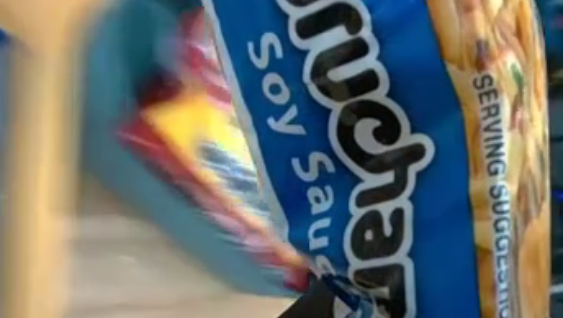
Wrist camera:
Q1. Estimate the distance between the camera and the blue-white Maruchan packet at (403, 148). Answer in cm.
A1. 5.9cm.

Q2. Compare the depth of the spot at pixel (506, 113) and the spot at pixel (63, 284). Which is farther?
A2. The spot at pixel (63, 284) is deeper.

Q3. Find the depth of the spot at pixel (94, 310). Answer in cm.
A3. The spot at pixel (94, 310) sits about 26.8cm away.

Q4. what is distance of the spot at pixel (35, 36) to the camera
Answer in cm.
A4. I'd say 23.8cm.

